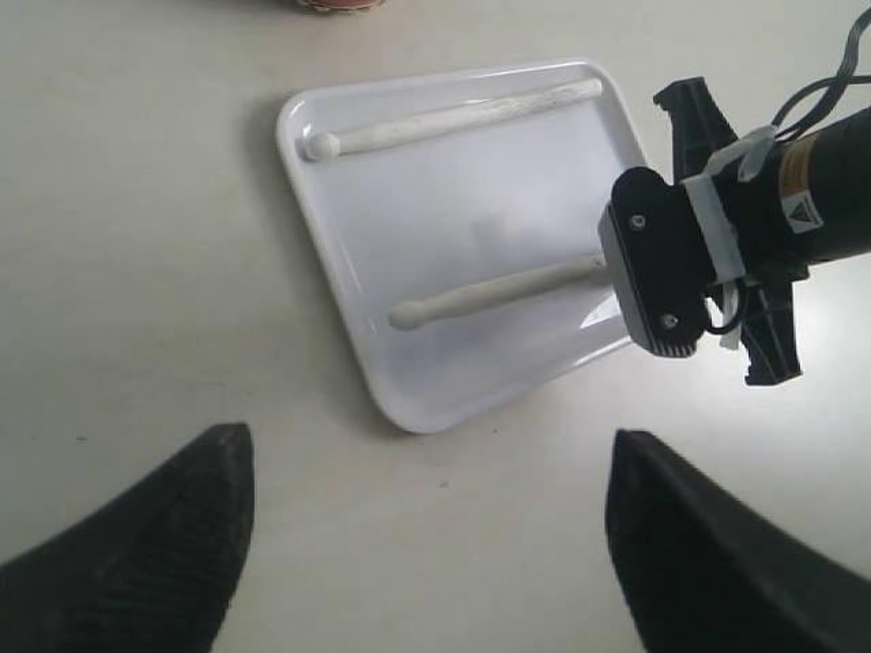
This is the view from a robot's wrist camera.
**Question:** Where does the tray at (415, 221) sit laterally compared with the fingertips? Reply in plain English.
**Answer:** 1.2 centimeters left, approximately.

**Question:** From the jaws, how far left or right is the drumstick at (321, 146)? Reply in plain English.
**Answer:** I'd say 6.1 centimeters left.

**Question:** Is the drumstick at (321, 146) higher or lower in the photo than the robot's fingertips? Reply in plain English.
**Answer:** In the photo, the drumstick at (321, 146) appears higher than the robot's fingertips.

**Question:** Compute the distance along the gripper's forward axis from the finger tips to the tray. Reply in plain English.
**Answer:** Still 27.4 centimeters.

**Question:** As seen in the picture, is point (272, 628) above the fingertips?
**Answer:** No.

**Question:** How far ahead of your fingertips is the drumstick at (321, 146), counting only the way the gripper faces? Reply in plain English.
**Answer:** Looks like 26.2 centimeters.

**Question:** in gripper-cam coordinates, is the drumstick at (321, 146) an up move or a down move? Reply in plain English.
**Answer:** The gripper should go up.

